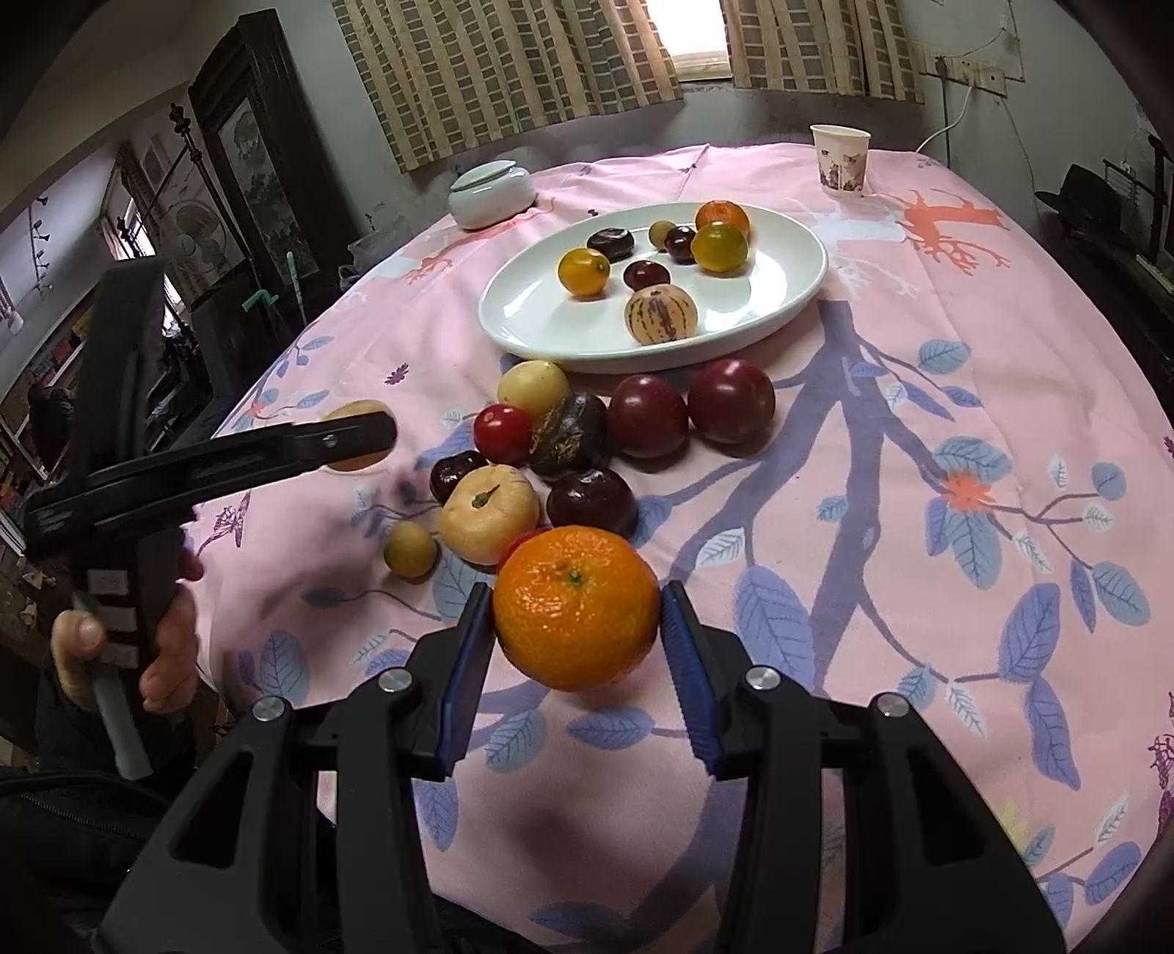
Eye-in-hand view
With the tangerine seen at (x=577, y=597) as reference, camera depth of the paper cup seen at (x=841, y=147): farther.
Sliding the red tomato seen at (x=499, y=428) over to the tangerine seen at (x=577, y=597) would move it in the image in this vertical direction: down.
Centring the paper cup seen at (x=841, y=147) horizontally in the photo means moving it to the left.
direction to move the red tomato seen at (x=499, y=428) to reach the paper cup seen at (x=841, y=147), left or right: right
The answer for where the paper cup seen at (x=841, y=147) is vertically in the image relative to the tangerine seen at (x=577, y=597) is up.
